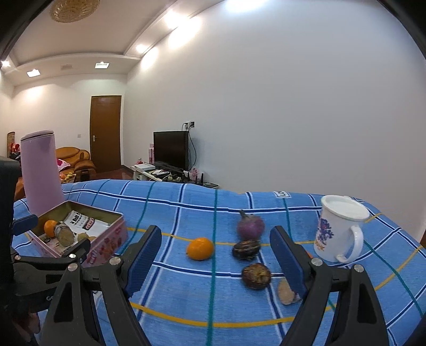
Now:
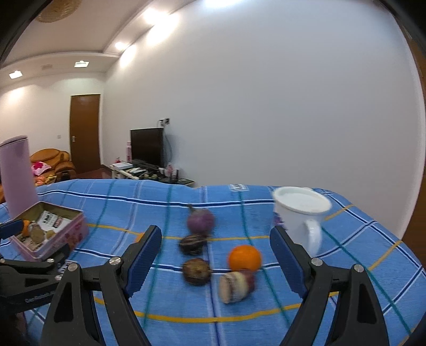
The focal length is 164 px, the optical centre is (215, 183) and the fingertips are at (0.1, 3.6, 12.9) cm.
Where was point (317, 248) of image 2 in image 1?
[359, 251]
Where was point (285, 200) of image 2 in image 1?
[333, 207]
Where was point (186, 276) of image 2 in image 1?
[248, 281]
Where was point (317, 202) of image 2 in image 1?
[358, 210]
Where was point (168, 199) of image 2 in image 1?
[215, 204]
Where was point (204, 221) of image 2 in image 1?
[257, 227]
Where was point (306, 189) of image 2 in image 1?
[347, 198]
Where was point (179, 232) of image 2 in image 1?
[228, 237]
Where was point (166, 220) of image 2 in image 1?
[213, 226]
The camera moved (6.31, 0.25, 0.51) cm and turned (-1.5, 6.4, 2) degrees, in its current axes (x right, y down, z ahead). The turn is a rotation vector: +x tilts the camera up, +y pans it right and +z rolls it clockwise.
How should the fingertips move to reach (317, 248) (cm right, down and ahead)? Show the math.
In image 1: (359, 251)
Lens distortion: too large to triangulate
Estimated depth ~ 17.8 cm
Right of the camera ~ 13.8 cm
Down from the camera ~ 8.8 cm
Offset = (right, down, depth) - fingertips = (13.8, 8.8, 17.8) - (0.1, 3.6, 12.9) = (13.7, 5.2, 4.9) cm
Between the fingers? no
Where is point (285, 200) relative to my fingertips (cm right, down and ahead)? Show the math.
In image 1: (333, 207)
Lens distortion: too large to triangulate
Estimated depth ~ 23.1 cm
Right of the camera ~ 10.6 cm
Down from the camera ~ 2.6 cm
Offset = (right, down, depth) - fingertips = (10.6, 2.6, 23.1) - (0.1, 3.6, 12.9) = (10.5, -1.0, 10.2) cm
Between the fingers? no
